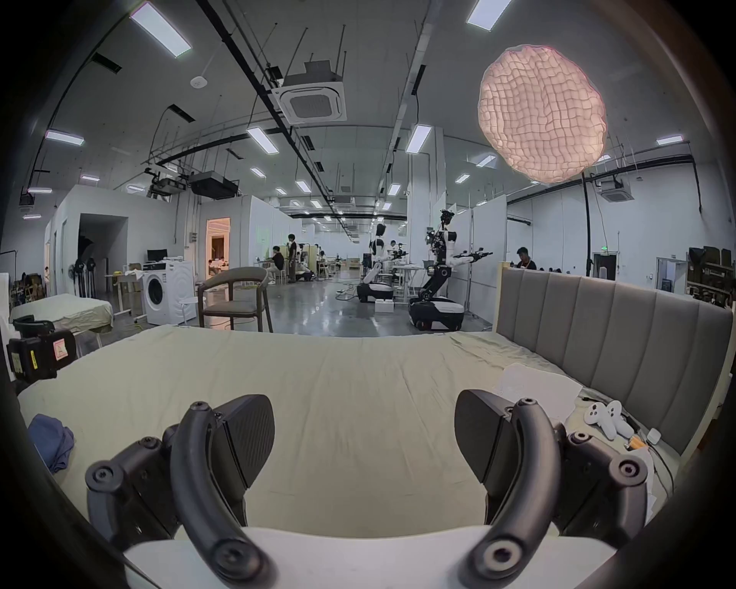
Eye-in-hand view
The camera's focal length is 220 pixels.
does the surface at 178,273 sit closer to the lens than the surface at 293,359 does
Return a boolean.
False
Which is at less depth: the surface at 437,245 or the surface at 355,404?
That would be the surface at 355,404.
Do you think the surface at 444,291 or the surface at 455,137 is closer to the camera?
It looks like the surface at 444,291 is nearer.
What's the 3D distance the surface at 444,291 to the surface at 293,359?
The distance is about 4.09 m.
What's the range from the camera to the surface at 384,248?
4.07 m from the camera.
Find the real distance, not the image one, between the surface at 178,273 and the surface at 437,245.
My estimate is 3.43 m.
